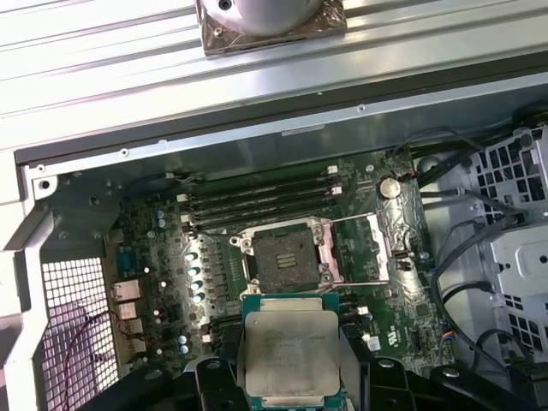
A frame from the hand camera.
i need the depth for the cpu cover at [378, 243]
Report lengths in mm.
About 334 mm.
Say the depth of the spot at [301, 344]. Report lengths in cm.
Approximately 15.5 cm.
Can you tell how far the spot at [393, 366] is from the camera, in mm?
The camera is 113 mm from the spot at [393, 366].
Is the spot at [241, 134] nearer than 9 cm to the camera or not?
No.
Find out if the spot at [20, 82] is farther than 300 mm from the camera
Yes.
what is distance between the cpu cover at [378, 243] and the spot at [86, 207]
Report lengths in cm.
25.8 cm
